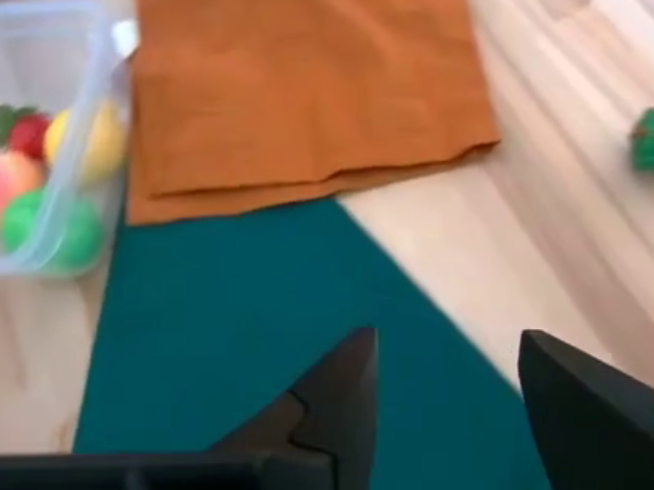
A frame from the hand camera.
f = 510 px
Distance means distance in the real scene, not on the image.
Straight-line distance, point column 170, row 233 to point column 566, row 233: two hundred thirty-four millimetres.
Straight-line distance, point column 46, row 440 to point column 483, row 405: two hundred forty-six millimetres.
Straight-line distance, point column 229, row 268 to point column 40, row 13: one hundred ninety-three millimetres.
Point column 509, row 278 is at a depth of two hundred sixty-seven millimetres.
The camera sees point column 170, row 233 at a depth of three hundred twenty-nine millimetres.
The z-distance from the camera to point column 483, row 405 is two hundred forty-six millimetres.
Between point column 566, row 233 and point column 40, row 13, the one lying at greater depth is point column 40, row 13.
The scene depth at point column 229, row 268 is three hundred eleven millimetres.
